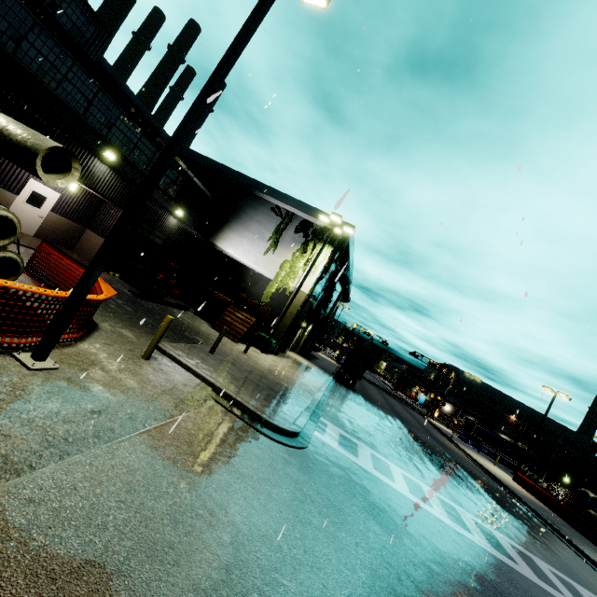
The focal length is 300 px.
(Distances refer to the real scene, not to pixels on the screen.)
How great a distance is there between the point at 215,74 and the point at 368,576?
31.0ft

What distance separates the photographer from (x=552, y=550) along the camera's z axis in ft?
43.8

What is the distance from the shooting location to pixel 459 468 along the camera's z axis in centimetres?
2044

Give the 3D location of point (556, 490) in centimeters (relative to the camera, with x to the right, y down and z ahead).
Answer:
(2876, 2137, 3328)

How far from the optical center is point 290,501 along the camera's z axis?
5875mm

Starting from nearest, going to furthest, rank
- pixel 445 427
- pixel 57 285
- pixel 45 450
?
pixel 45 450, pixel 57 285, pixel 445 427

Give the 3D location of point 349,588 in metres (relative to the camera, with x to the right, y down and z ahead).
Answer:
(0.78, 4.43, 4.56)

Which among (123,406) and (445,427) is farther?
(445,427)

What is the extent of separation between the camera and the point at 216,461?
228 inches

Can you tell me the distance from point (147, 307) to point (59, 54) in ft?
33.0

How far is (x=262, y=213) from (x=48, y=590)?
74.5 feet

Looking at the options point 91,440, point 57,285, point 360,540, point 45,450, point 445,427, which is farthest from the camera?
point 445,427

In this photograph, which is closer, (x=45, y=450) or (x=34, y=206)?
(x=45, y=450)

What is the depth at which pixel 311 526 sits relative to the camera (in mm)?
5477

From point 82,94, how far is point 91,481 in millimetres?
14775

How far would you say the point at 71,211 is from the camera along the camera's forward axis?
1578cm

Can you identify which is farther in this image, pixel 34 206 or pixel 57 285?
pixel 34 206

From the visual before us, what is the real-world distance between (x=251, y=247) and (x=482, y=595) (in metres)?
20.9

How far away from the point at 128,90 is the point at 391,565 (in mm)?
43482

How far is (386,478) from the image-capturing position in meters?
10.2

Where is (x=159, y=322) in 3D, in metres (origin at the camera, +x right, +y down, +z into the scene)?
(-6.00, 1.02, 12.84)

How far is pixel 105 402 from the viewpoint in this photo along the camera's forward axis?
540cm

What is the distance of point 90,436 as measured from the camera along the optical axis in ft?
14.8
